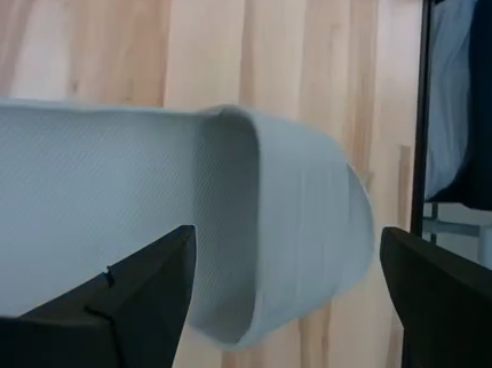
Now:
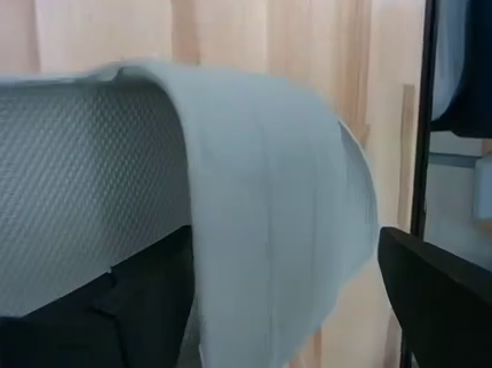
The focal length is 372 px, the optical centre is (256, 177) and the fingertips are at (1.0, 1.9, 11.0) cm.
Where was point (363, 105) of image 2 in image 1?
[367, 157]
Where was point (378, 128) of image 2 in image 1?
[379, 176]
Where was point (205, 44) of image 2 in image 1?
[258, 105]
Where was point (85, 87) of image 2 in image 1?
[198, 120]
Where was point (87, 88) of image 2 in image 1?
[199, 121]
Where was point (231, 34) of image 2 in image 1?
[275, 100]
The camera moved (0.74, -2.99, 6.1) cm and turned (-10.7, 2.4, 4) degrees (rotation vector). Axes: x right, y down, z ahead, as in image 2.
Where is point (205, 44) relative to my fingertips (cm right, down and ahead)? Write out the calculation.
Match in image 1: (258, 105)
Lens distortion: small
With the camera's turn undone = (258, 105) rotated by (10.7, -2.4, -4) degrees = (234, 30)
Shift in x = 234 - 205 = 29 px
Pixels from centre = 234 - 256 = -22 px
Depth = (focal length * move right - pixels from centre * move ahead) / shift = (372 * 0.74 - (-22) * 6.1) / 29 = (275.28 - (-134.2)) / 29 = 409.48 / 29 = 14.1 cm
Right of the camera = (x - centre x) * depth / focal length = (205 - 256) * 14.1 / 372 = -1.9 cm
Down from the camera = (y - centre y) * depth / focal length = (44 - 177) * 14.1 / 372 = -5.0 cm
Offset = (right, down, depth) - fingertips = (-1.9, -5.0, 14.1) - (1.0, 1.9, 11.0) = (-2.9, -6.9, 3.1) cm
Between the fingers? no
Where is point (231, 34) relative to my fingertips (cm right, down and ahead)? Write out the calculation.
Match in image 1: (275, 100)
Lens distortion: small
With the camera's turn undone = (275, 100) rotated by (10.7, -2.4, -4) degrees = (252, 23)
Shift in x = 252 - 231 = 21 px
Pixels from centre = 252 - 256 = -4 px
Depth = (focal length * move right - pixels from centre * move ahead) / shift = (372 * 0.74 - (-4) * 6.1) / 21 = (275.28 - (-24.4)) / 21 = 299.68 / 21 = 14.3 cm
Right of the camera = (x - centre x) * depth / focal length = (231 - 256) * 14.3 / 372 = -1.0 cm
Down from the camera = (y - centre y) * depth / focal length = (34 - 177) * 14.3 / 372 = -5.5 cm
Offset = (right, down, depth) - fingertips = (-1.0, -5.5, 14.3) - (1.0, 1.9, 11.0) = (-2.0, -7.4, 3.3) cm
Between the fingers? no
